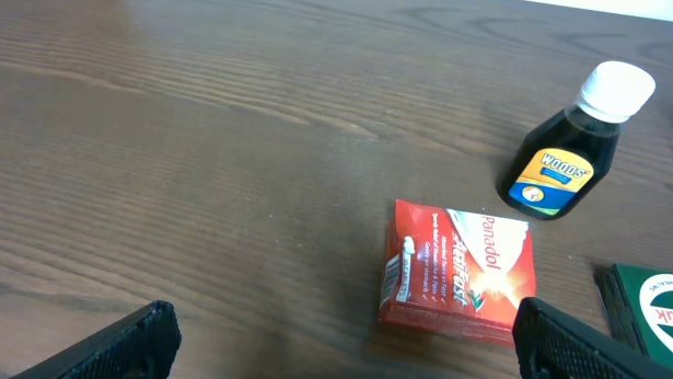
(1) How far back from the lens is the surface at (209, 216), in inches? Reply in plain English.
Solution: From the viewpoint of this photo, the surface at (209, 216) is 9.9 in away.
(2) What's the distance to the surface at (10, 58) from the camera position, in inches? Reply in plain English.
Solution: Looking through the camera, the surface at (10, 58) is about 14.1 in away.
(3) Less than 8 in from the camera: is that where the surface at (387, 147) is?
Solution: no
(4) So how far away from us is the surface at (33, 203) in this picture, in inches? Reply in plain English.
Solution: Seen from the camera, the surface at (33, 203) lies at a depth of 9.9 in.
